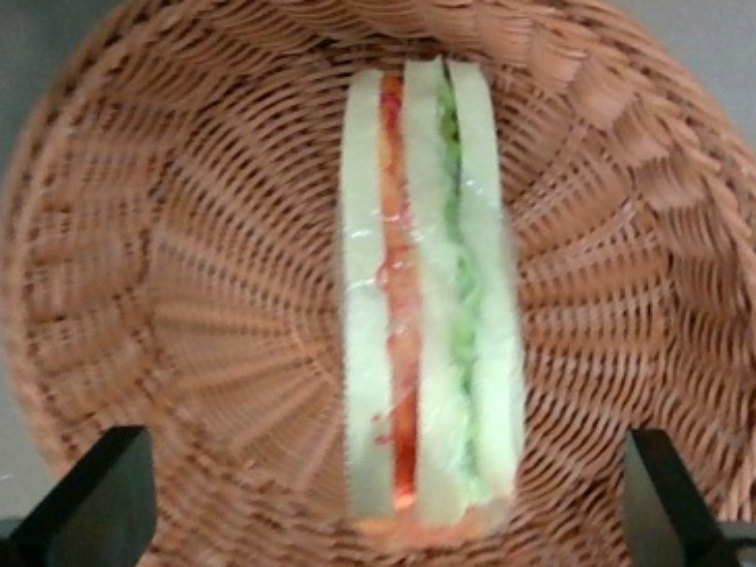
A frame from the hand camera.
[request] To line the hand up with the sandwich near (425, 299), how far left or right, and how far up or down?
[reply] Right by 0.4 centimeters and up by 0.9 centimeters
[request] To get my fingers lined up with the reddish-brown wicker basket near (100, 236), which way and how far do I move sideways?
A: left by 12.8 centimeters
B: right by 12.8 centimeters
[reply] A
[request] Robot self-check: advance 31 centimeters in gripper direction; still short of the reddish-brown wicker basket near (100, 236)?
A: No
B: Yes
[reply] A
[request] How far ahead of the fingertips, in the direction they point, is the sandwich near (425, 299)?
A: 3.7 centimeters
B: 6.6 centimeters
[reply] B
